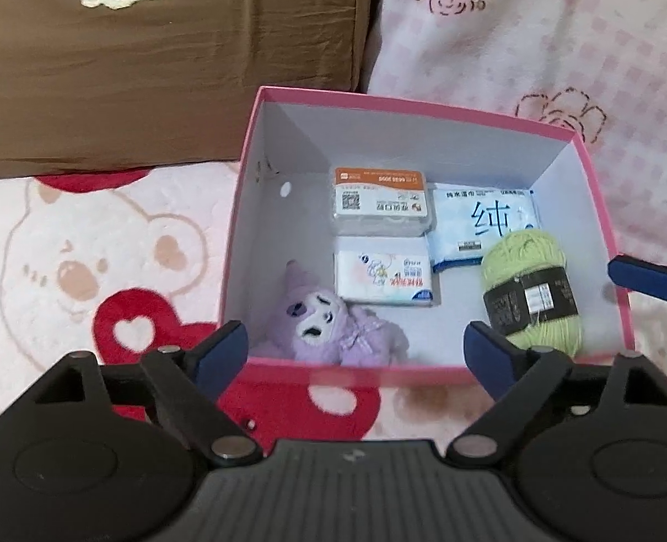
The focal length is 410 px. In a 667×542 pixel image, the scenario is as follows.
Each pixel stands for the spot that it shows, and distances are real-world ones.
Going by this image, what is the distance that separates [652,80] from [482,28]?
0.565 ft

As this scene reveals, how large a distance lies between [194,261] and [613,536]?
1.119ft

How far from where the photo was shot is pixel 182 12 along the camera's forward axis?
26.4 cm

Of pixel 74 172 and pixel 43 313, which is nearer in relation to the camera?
pixel 43 313

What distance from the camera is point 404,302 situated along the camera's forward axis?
32.5 cm

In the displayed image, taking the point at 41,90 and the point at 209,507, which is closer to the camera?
the point at 209,507

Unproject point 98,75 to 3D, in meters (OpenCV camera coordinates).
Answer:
(-0.209, -0.164, 0.288)

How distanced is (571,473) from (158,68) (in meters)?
0.360

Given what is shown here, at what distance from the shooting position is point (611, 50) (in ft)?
0.837

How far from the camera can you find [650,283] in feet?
0.572

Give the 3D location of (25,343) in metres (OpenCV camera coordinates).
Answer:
(-0.274, 0.072, 0.287)

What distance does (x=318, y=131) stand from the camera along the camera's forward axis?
0.326 metres

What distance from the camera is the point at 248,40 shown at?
0.911 ft

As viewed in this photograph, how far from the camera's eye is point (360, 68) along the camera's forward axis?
1.111 feet

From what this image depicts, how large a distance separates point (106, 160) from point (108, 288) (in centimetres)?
12.4

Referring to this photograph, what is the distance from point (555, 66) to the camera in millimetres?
284

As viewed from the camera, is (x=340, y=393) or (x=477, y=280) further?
(x=477, y=280)

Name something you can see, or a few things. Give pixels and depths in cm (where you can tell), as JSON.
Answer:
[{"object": "orange-labelled case", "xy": [380, 203], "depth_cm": 34.0}, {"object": "purple plush toy", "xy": [329, 332], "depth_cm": 28.6}, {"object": "blue wipes pack", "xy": [482, 227], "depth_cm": 35.2}, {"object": "green yarn ball", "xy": [532, 288], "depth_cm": 28.5}, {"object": "small tissue pack", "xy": [385, 277], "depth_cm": 32.7}, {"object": "pink box", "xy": [258, 200]}]
